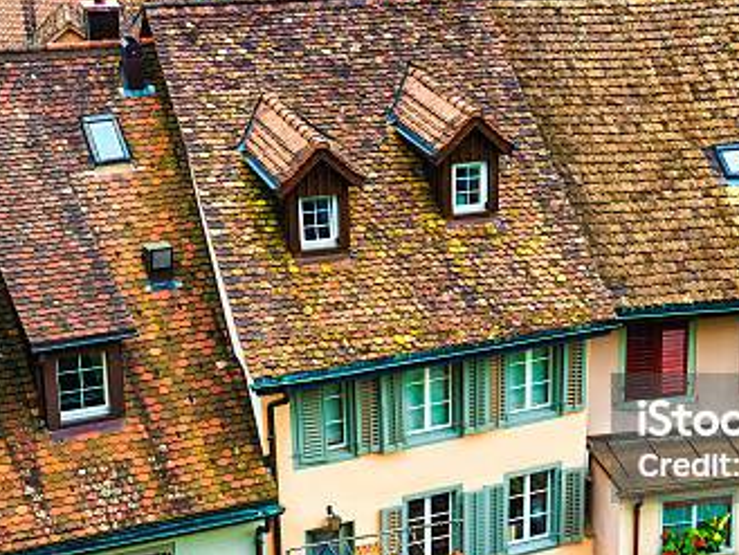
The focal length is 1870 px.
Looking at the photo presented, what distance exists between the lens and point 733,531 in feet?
107

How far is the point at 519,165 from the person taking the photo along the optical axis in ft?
110

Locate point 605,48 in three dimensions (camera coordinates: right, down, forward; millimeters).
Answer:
(4651, -4525, 36643)

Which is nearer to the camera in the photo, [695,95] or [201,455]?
[201,455]

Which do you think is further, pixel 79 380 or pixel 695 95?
pixel 695 95

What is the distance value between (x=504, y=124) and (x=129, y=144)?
671cm

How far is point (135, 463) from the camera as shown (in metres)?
29.7

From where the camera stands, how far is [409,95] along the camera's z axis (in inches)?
1323

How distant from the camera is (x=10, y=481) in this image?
94.9 ft

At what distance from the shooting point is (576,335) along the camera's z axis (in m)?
31.6

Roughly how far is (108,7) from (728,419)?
14.5 m

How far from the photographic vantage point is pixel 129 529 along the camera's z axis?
28.9 meters

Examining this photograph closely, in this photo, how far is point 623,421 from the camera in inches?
1322

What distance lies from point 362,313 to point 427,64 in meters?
5.89

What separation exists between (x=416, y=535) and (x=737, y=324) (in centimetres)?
707

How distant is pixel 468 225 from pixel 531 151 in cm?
211

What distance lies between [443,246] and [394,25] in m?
5.01

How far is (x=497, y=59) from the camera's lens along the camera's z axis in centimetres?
3487

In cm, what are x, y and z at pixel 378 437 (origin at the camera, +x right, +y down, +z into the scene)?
(15, 267, 3123)

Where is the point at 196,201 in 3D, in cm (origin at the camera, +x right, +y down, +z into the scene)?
(-295, -131, 3219)
